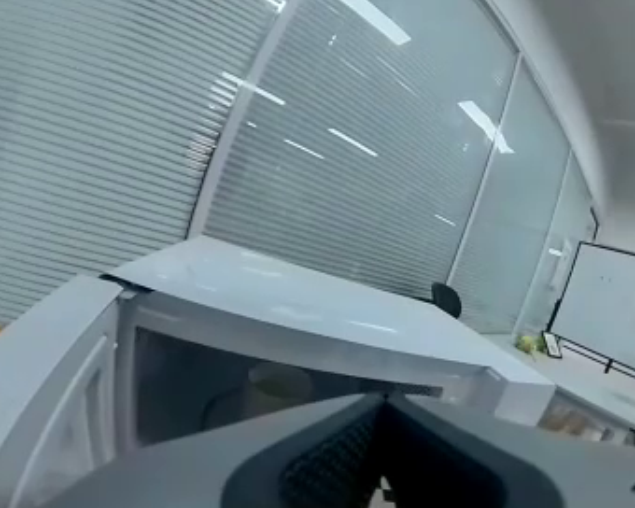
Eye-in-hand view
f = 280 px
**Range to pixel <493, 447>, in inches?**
about 2.2 inches

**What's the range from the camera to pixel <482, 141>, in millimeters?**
about 1127 millimeters

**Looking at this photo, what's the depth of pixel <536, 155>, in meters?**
about 1.373 meters

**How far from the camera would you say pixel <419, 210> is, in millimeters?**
about 1056 millimeters

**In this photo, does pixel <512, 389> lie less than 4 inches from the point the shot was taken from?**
no

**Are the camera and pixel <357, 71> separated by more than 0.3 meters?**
yes

